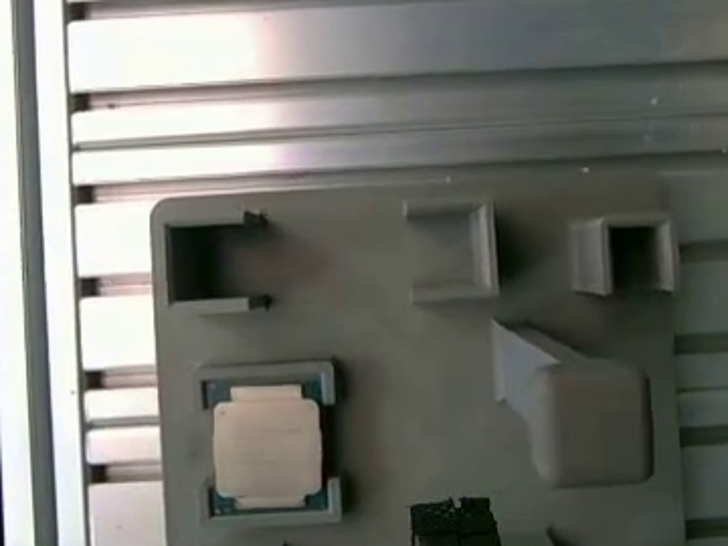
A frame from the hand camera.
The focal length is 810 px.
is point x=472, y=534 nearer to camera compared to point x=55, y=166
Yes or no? Yes.
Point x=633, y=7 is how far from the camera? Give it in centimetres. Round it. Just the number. 34
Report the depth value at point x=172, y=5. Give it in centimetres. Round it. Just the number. 35
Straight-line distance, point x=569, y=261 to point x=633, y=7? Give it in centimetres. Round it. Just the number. 12
